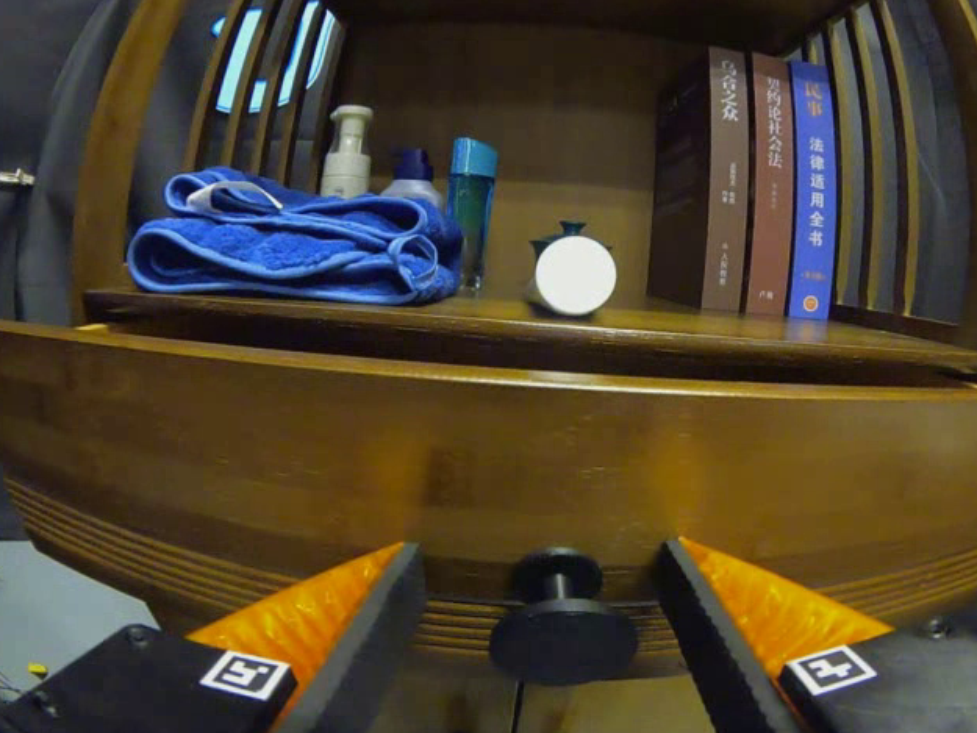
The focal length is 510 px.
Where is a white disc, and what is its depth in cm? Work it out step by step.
Location: (574, 275)
Opposite edges: (535, 275), (615, 275)
Apparent size = 615 - 535 = 80 px
Physical size: about 3.6 cm
Distance = focal length * physical size / apparent size = 510 * 3.6 / 80 = 22.9 cm
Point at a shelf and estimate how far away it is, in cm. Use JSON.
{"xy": [544, 333], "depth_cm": 20.8}
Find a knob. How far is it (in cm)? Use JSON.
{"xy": [561, 621], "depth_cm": 10.9}
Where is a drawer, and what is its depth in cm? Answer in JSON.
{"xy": [529, 454], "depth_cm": 13.4}
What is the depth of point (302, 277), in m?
0.225
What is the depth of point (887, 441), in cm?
13.7
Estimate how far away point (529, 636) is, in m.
0.110
